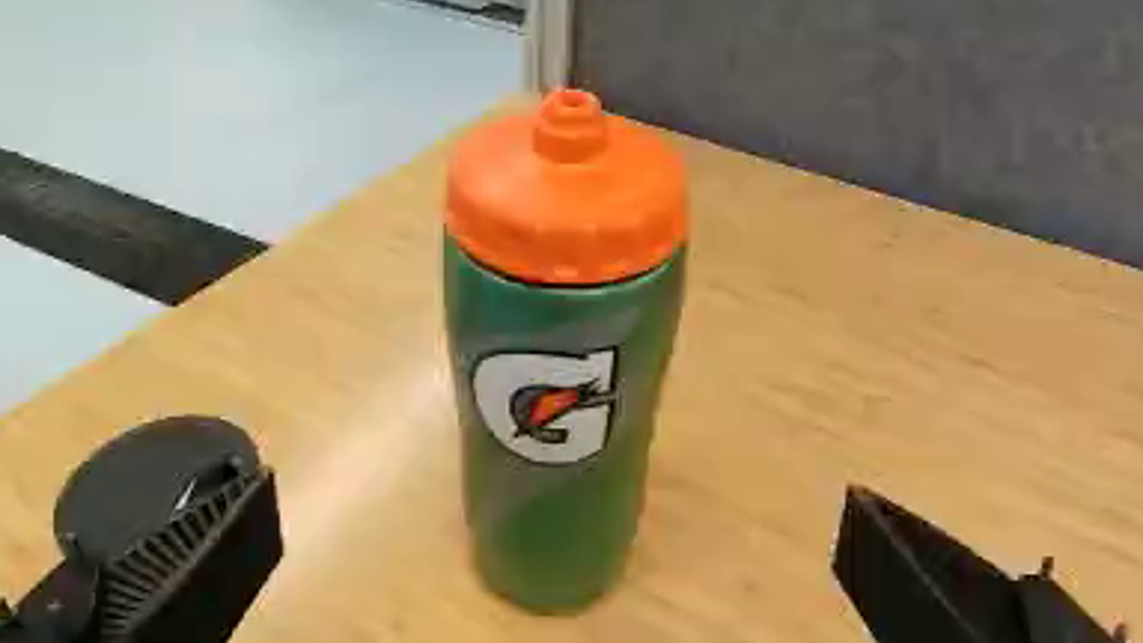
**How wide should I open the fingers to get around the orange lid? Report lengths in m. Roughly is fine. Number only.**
0.06

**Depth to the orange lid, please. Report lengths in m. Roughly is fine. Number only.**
0.18

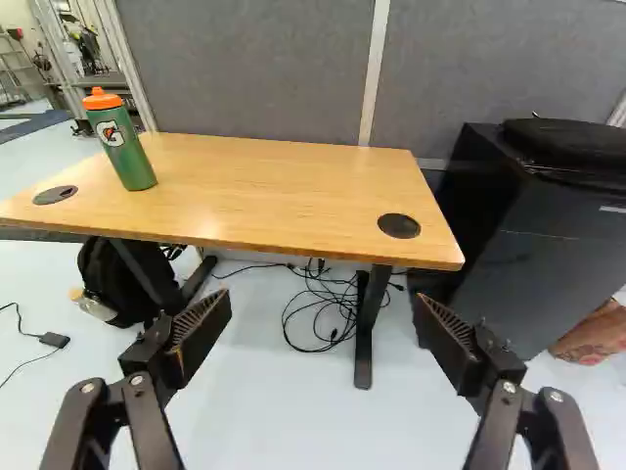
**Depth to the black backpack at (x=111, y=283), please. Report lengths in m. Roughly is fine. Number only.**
0.90

